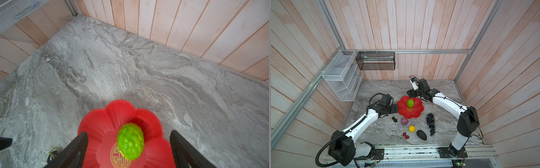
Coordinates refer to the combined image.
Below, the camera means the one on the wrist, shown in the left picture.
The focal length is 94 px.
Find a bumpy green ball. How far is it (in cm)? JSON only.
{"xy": [130, 140], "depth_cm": 20.1}
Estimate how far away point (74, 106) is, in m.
0.322
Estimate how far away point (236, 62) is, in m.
0.323
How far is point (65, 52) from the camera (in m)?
0.430
